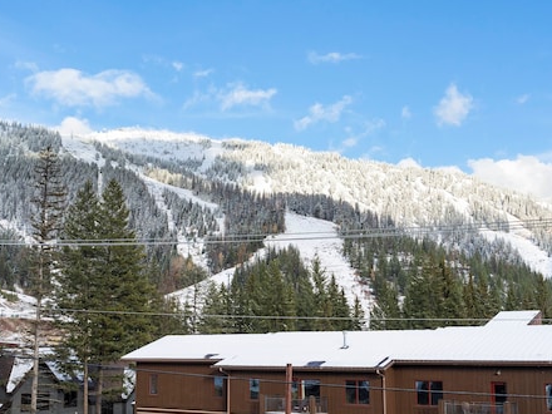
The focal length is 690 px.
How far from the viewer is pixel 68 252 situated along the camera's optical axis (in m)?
51.0

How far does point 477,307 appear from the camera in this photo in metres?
76.0

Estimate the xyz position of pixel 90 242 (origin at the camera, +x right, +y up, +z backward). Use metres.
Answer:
(-12.93, -2.52, -48.80)

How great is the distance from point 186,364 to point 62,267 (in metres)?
14.1

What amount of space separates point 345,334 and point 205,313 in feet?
129

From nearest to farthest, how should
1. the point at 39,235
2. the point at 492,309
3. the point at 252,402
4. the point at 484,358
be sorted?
the point at 484,358 < the point at 252,402 < the point at 39,235 < the point at 492,309

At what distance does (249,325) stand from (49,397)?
83.2ft

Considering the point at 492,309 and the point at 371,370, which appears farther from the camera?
the point at 492,309

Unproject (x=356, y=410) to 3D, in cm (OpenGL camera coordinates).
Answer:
(414, -1043, -3499)

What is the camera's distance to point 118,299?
5133 cm

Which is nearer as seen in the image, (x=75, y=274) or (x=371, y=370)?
(x=371, y=370)

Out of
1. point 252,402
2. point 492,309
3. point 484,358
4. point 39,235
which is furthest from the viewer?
point 492,309

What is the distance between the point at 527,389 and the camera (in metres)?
31.5

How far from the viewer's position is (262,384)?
3791 cm

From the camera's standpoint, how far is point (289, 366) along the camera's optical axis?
2869 centimetres

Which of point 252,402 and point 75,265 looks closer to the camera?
point 252,402

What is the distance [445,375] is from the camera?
111ft

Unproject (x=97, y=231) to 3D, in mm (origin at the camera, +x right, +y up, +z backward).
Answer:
(-13397, -1851, -52339)

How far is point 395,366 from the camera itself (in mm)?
35354

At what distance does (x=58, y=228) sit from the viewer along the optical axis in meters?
49.5

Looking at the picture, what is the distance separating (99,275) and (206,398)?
1499 cm

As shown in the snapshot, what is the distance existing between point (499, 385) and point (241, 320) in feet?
160

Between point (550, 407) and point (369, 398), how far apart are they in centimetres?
869
